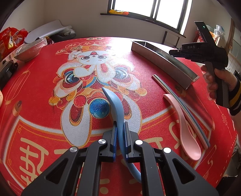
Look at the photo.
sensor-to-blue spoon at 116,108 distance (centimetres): 12.0
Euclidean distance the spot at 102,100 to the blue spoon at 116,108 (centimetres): 5.0
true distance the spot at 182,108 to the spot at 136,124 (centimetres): 11.2
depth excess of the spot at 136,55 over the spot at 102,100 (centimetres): 15.0
